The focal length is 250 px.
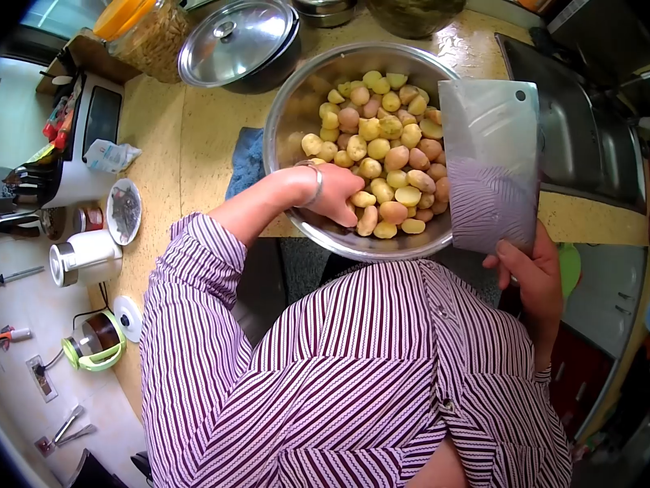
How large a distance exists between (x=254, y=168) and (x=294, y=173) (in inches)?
6.95

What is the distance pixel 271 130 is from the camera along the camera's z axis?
332 millimetres

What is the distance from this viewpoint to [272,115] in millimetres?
328

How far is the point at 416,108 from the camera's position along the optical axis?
1.109ft

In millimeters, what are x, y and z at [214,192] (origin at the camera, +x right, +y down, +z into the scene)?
(-229, -107, 478)

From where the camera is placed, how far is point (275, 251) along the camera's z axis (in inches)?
46.41

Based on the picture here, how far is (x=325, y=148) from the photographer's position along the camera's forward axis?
0.403m

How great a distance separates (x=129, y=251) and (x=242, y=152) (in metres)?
0.434

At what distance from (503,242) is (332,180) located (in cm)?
21.7

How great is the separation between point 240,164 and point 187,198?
0.506ft

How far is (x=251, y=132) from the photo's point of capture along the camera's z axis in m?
0.448

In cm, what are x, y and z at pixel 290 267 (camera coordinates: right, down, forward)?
(-17.8, 12.2, 127.0)

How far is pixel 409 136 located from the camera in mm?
343

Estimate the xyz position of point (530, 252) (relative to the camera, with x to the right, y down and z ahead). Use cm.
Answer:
(22.0, 0.9, 20.2)

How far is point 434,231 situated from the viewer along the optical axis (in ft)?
1.212

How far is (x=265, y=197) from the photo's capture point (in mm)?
281
